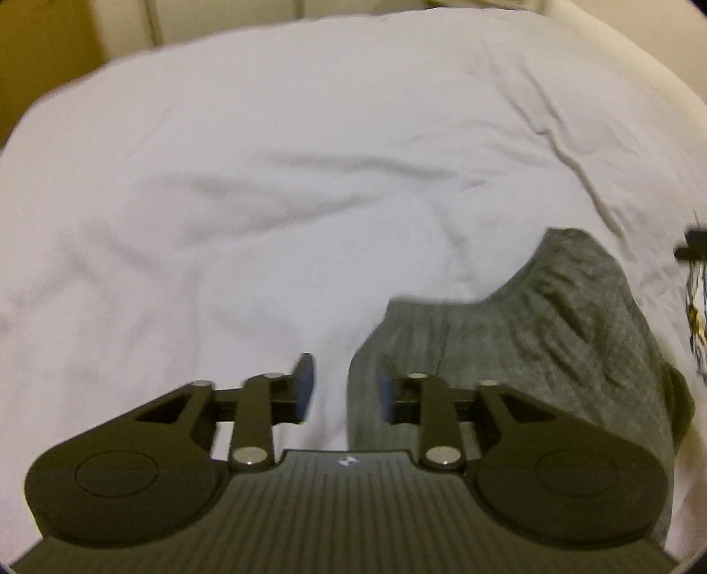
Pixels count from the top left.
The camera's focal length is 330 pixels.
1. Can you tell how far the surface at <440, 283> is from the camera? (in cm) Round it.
Maybe 25 centimetres.
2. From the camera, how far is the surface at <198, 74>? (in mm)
Maybe 356 millimetres.
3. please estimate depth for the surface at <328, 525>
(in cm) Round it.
I'd say 4 centimetres.
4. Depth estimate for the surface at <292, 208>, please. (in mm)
Its depth is about 267 millimetres.
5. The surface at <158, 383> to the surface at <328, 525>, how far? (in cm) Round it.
Estimated: 20 centimetres.
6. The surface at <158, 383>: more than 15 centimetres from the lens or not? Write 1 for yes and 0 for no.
1
